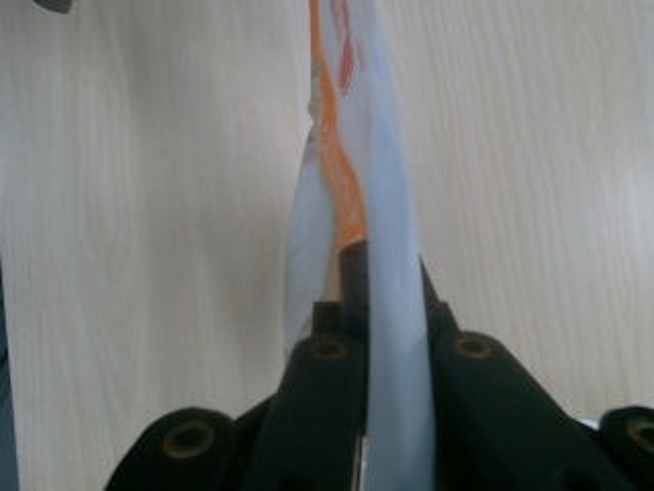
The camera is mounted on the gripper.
- the pouch located at (377, 174) distance from lens: 3.4 inches
- the point at (497, 397) z distance from camera: 2.4 inches
- closer: the point at (323, 373) or the point at (532, 215): the point at (323, 373)
- the point at (95, 414) ↔ the pouch located at (377, 174) distance: 10.4 inches
